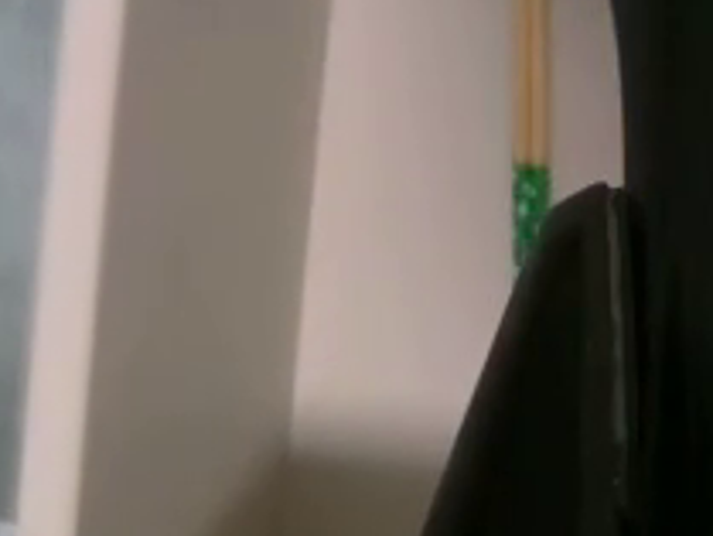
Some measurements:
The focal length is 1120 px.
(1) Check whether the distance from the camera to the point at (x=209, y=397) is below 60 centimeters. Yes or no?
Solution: Yes
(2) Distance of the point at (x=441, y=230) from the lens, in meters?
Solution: 0.441 meters
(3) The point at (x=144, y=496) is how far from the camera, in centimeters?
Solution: 35.9 centimeters
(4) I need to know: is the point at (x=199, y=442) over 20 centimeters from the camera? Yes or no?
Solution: Yes
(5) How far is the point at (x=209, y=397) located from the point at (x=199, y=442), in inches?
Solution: 0.6 inches
